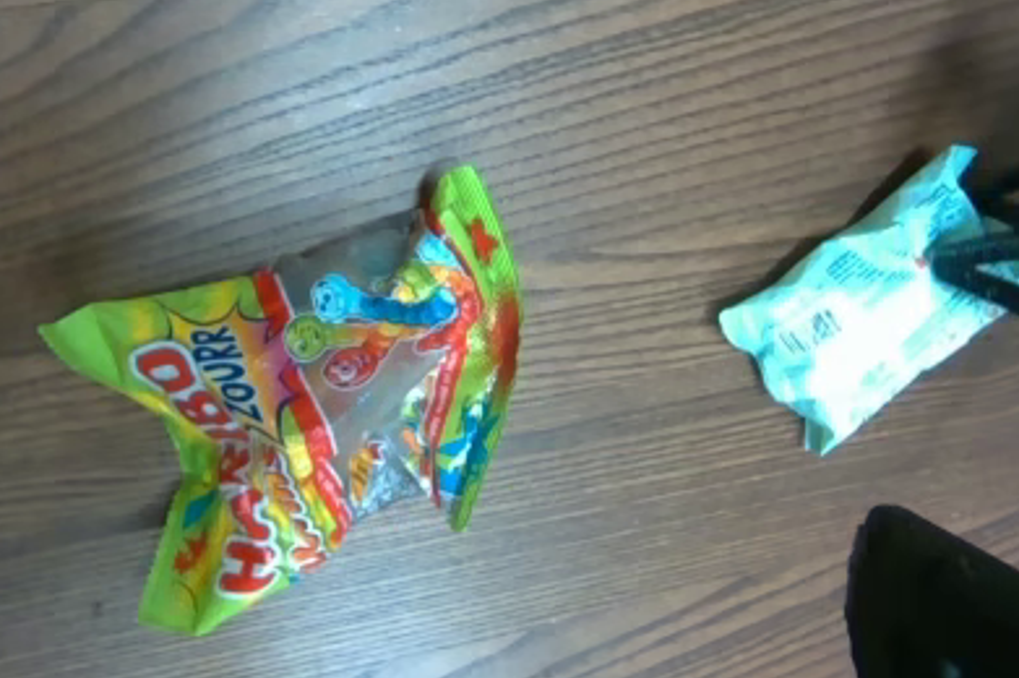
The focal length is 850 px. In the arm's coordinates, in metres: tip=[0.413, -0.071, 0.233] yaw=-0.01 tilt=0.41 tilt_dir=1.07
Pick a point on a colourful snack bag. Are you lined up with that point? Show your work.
Colourful snack bag: at (321, 368)
Going straight down, the gripper lands at: (271, 290)
Gap right in the picture: about 0.015 m
Gap up in the picture: about -0.025 m
Picture right, in the arm's axes = (cos(yaw), sin(yaw)) = (cos(-0.01), sin(-0.01)) = (1.000, -0.010)
Picture up, in the arm's axes = (-sin(yaw), cos(yaw)) = (0.010, 1.000)
Move = gap right * picture right + gap up * picture up = 0.015 * (1.000, -0.010) + (-0.025) * (0.010, 1.000) = (0.015, -0.025) m
New position = tip + move = (0.413, -0.071) + (0.015, -0.025) = (0.428, -0.096) m
Length of the move = sqrt(0.015^2 + (-0.025)^2) = 0.029 m
Lined up (within 0.02 m)? 0.029 >= 0.02, so no
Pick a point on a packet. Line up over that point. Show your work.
Packet: at (861, 319)
Going straight down, the gripper lands at: (271, 290)
Gap right in the picture: about 0.246 m
Gap up in the picture: about -0.018 m
Picture right, in the arm's axes = (cos(yaw), sin(yaw)) = (cos(-0.01), sin(-0.01)) = (1.000, -0.010)
Picture up, in the arm's axes = (-sin(yaw), cos(yaw)) = (0.010, 1.000)
Move = gap right * picture right + gap up * picture up = 0.246 * (1.000, -0.010) + (-0.018) * (0.010, 1.000) = (0.246, -0.020) m
New position = tip + move = (0.413, -0.071) + (0.246, -0.020) = (0.659, -0.091) m
Length of the move = sqrt(0.246^2 + (-0.020)^2) = 0.247 m
Lined up to begin with (within 0.02 m)? 0.247 >= 0.02, so no
